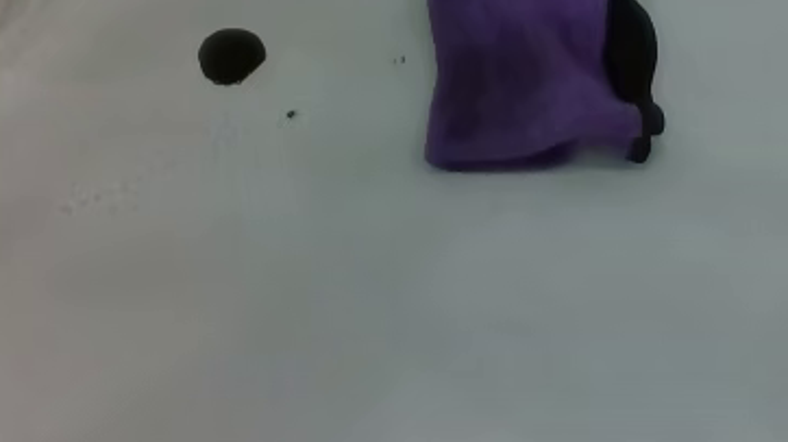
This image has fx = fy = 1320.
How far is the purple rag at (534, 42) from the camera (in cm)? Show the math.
True span ~ 9.8 cm
Edges: (434, 42), (656, 42)
Span in the image = 656 - 434 = 222 px
Distance from the camera = focal length * true span / span in the image = 1320 * 9.8 / 222 = 58.3 cm
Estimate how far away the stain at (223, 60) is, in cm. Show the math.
True span ~ 2.8 cm
Edges: (207, 77), (250, 34)
Span in the image = sqrt((250 - 207)**2 + (77 - 34)**2) = 61 px
Distance from the camera = focal length * true span / span in the image = 1320 * 2.8 / 61 = 60.6 cm
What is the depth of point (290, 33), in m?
0.61
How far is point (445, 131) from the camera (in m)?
0.57
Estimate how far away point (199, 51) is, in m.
0.60
